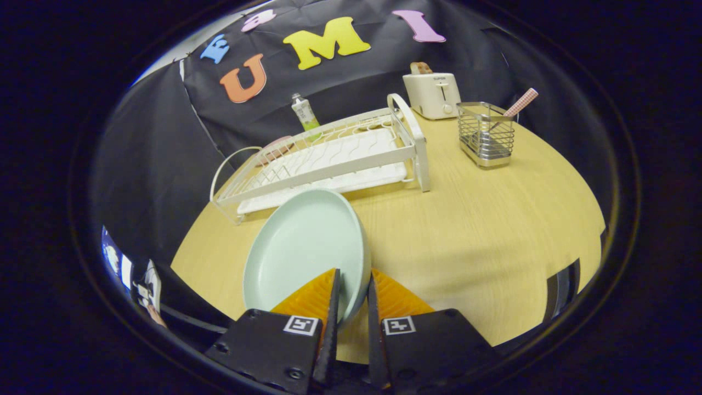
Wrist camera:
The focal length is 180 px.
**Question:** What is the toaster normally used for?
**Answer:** It is used for browning slices of bread with heat.

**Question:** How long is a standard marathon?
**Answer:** About 42.2 kilometres

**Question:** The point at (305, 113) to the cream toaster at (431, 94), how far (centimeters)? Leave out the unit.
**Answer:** 39.7

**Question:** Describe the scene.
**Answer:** A gripper with orange fingers holds a pale green dish over a light wood table. A white wire dish rack, a bottle, a toaster with bread in it and a metal wire basket are on the table. Behind them is a dark backdrop with colourful letters on it.

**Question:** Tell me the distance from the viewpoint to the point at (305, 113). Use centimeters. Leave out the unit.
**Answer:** 49.6

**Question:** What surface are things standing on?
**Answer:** A light wood table

